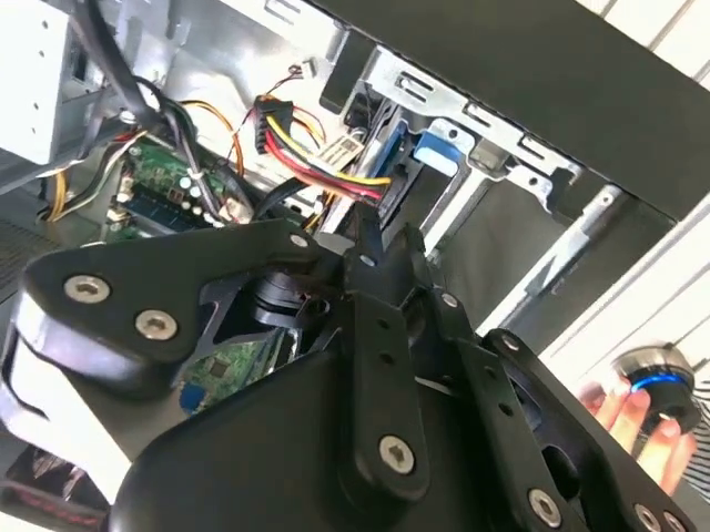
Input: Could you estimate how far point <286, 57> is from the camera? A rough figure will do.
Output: It's 0.30 m away.
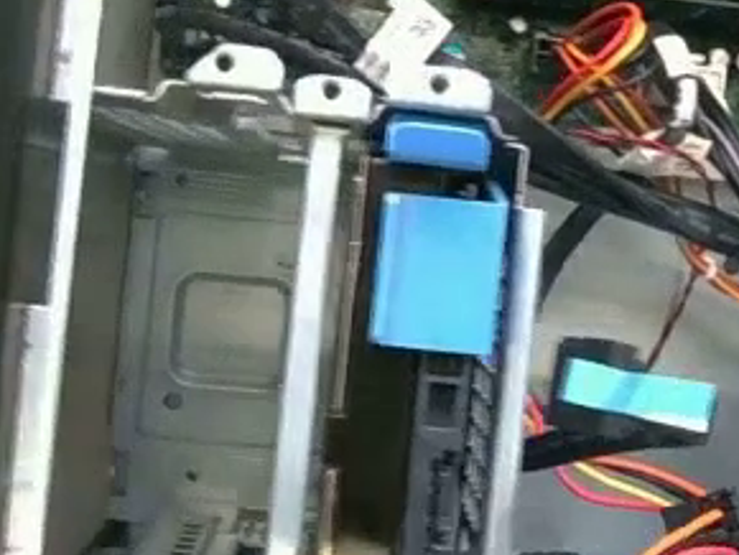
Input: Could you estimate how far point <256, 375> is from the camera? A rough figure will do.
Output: It's 0.33 m away.
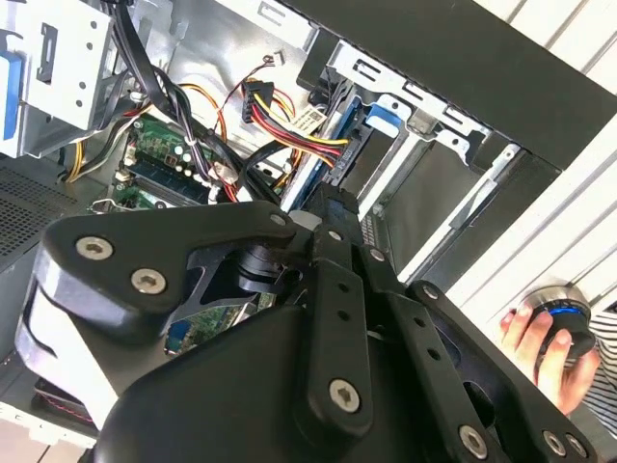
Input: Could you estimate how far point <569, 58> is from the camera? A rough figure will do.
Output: It's 0.31 m away.
